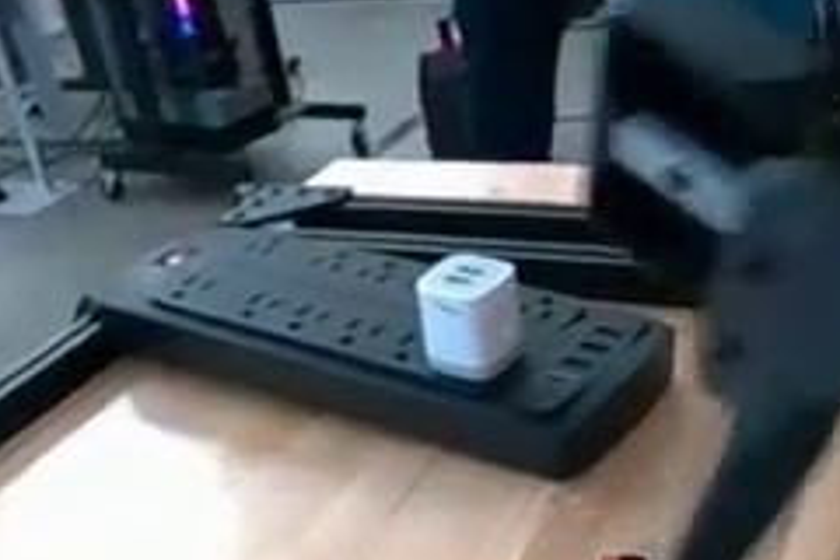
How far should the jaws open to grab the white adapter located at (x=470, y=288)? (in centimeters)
To fit around the white adapter located at (x=470, y=288), the fingers should spread 4.1 cm.

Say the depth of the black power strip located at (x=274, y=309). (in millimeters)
The black power strip located at (x=274, y=309) appears at a camera distance of 541 mm.

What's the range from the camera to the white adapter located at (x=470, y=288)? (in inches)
The z-distance from the camera to the white adapter located at (x=470, y=288) is 17.9 in.

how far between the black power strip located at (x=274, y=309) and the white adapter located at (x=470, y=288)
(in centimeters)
The actual distance between the black power strip located at (x=274, y=309) and the white adapter located at (x=470, y=288) is close to 12.9 cm.

